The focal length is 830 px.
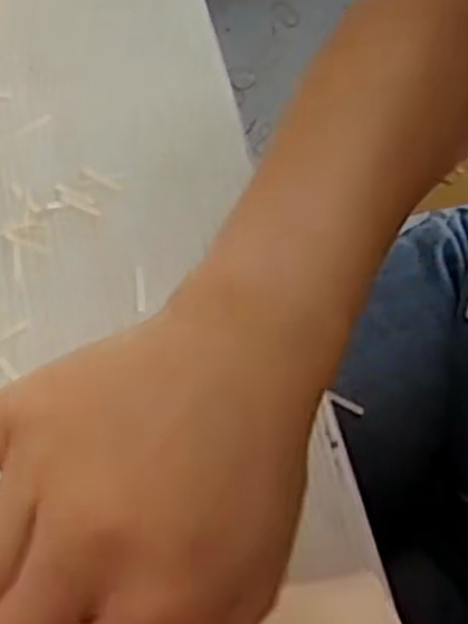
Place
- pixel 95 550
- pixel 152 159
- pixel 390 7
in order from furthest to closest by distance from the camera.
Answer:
pixel 152 159 → pixel 390 7 → pixel 95 550

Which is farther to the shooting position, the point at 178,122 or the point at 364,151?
the point at 178,122

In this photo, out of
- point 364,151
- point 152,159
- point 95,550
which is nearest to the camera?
point 95,550

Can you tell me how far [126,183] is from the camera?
384 millimetres

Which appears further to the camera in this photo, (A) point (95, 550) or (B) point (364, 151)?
(B) point (364, 151)

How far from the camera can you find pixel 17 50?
40.3 centimetres

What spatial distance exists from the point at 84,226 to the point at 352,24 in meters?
0.145

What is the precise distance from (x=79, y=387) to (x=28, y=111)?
212 millimetres

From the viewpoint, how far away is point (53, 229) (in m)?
0.372

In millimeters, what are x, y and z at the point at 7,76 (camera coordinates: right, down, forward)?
(-113, -116, 396)

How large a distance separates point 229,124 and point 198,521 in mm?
225

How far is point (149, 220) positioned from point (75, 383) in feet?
0.520

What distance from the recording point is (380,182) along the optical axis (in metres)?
0.285

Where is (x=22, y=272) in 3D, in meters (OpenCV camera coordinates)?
(-0.093, -0.017, 0.365)

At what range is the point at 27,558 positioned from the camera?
203 mm

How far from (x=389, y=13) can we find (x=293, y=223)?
113 mm

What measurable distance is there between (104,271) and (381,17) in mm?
156

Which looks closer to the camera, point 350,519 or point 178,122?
point 350,519

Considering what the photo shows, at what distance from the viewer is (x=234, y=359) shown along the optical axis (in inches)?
9.31

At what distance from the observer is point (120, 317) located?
35.7 cm

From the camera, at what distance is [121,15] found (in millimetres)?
424

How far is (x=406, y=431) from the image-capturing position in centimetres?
49.3

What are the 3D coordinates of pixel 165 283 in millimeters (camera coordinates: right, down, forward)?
(-29, -12, 363)
